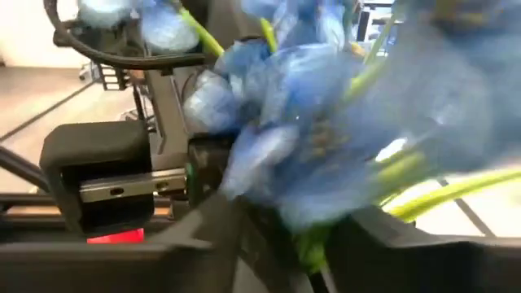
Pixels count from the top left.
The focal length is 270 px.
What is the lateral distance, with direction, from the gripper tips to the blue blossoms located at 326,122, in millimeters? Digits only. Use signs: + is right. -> +10
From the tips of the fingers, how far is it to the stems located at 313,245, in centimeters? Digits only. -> 2.5
